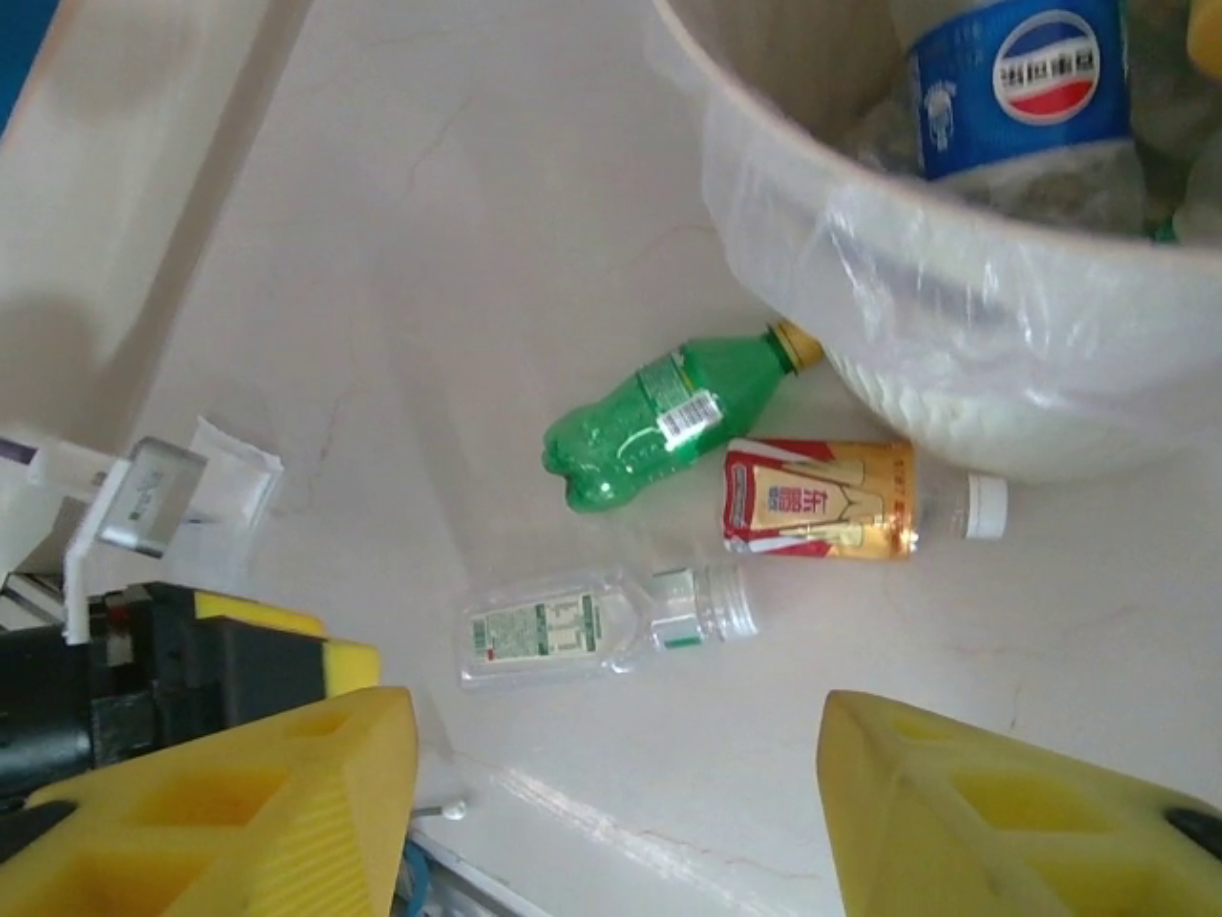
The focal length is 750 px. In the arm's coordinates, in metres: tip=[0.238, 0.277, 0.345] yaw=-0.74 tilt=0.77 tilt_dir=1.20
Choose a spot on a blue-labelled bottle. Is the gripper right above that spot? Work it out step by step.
Blue-labelled bottle: at (1012, 77)
Going straight down, the gripper lands at: (824, 662)
Error right in the image ≈ 0.076 m
Error up in the image ≈ 0.156 m
Image right, in the arm's axes = (cos(yaw), sin(yaw)) = (cos(-0.74), sin(-0.74)) = (0.738, -0.674)
Image up, in the arm's axes = (-sin(yaw), cos(yaw)) = (0.674, 0.738)
Move = error right × image right + error up × image up = 0.076 × (0.738, -0.674) + 0.156 × (0.674, 0.738) = (0.161, 0.064) m
New position = tip + move = (0.238, 0.277) + (0.161, 0.064) = (0.399, 0.341) m
Distance to move = √(0.161² + 0.064²) = 0.173 m
Lined up (within 0.02 m)? 0.173 ≥ 0.02, so no
